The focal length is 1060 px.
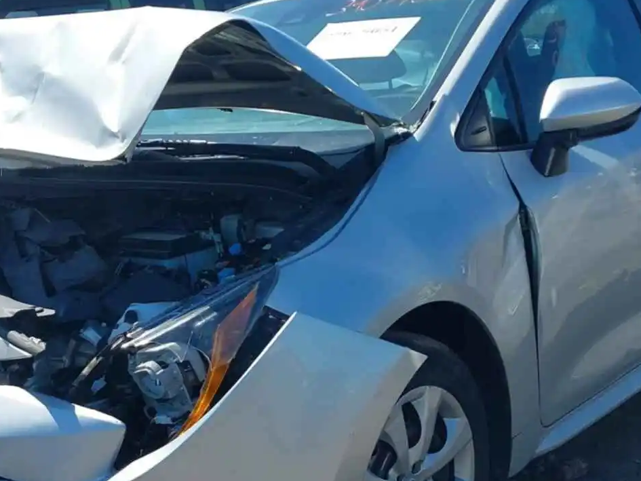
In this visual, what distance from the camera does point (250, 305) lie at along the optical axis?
7.90ft

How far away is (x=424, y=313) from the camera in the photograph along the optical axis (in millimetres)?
2885

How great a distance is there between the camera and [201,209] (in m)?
3.12

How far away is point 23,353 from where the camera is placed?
2473mm

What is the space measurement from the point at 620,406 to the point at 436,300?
76.6 inches

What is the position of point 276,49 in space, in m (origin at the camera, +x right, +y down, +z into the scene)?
(-0.11, -0.48, 2.73)

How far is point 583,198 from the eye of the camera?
11.2 feet

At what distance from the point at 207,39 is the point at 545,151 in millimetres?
1165

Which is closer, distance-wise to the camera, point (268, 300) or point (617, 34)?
point (268, 300)

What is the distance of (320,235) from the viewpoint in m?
2.67

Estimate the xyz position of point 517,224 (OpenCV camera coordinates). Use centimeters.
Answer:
(57, -4, 315)

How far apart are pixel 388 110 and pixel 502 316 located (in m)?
0.68

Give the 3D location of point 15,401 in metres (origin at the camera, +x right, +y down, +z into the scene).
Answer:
(-0.65, 0.34, 2.23)

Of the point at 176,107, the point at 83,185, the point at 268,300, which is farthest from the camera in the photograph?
the point at 176,107

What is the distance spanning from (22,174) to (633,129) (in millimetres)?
2084

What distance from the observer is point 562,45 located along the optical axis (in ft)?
12.2

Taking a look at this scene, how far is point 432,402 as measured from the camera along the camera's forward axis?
2.82 meters

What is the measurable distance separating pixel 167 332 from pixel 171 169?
2.98 feet

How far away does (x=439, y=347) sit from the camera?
285 cm

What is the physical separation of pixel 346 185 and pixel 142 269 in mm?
600

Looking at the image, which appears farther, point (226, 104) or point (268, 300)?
point (226, 104)

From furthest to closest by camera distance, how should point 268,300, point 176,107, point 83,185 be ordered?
point 176,107
point 83,185
point 268,300

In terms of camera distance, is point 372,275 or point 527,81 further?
point 527,81
